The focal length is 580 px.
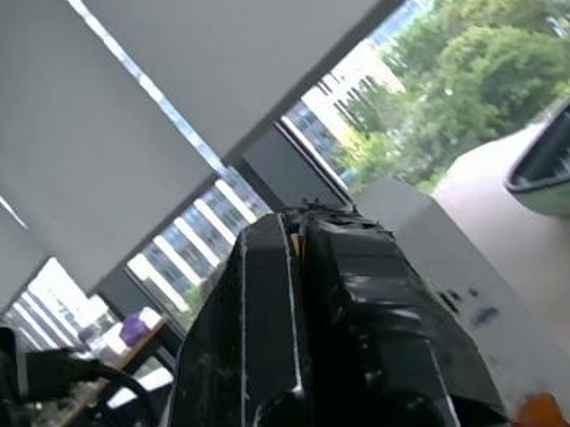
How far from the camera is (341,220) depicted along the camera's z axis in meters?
0.087

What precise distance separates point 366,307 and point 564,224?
525 mm

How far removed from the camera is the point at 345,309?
0.213 ft

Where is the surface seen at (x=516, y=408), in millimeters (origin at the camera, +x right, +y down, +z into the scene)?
(102, 86, 268)

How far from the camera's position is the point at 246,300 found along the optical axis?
6.6 cm

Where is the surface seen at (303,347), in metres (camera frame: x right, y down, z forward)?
(0.002, 0.014, 0.062)

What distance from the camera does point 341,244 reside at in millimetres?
76

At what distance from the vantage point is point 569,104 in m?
0.583

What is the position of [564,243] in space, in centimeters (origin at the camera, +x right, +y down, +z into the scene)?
(23.5, 2.5, 50.9)

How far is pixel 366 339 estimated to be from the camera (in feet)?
0.202

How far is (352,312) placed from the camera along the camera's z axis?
64 millimetres

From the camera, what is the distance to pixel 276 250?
0.251 feet

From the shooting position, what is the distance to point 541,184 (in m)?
0.491
